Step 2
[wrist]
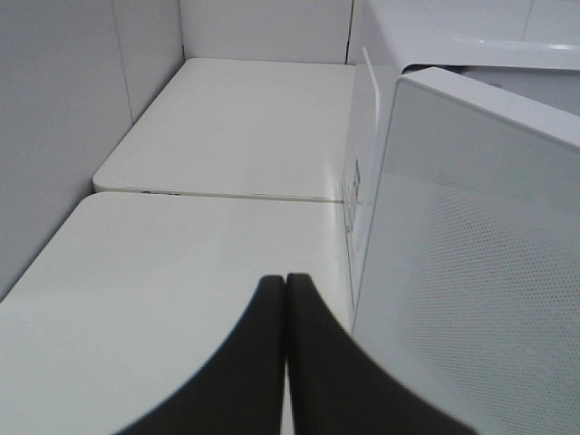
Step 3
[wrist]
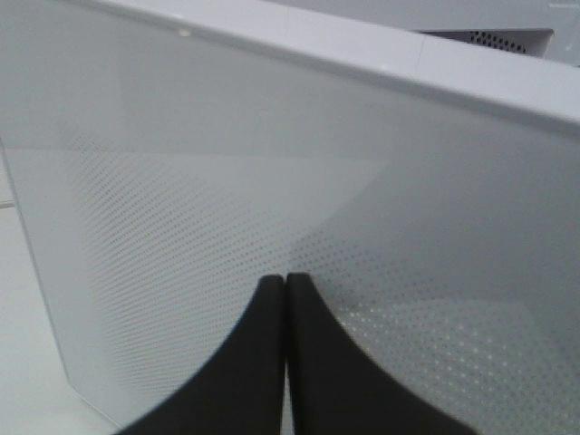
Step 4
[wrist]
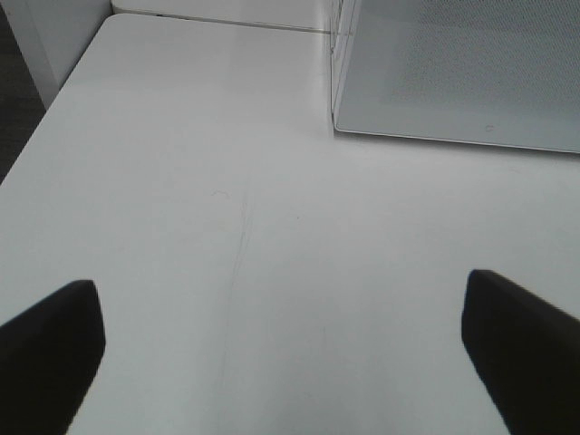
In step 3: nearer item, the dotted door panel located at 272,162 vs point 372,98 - point 372,98
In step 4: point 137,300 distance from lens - 39 cm
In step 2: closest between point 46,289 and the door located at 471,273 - the door located at 471,273
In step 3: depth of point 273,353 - 8 cm
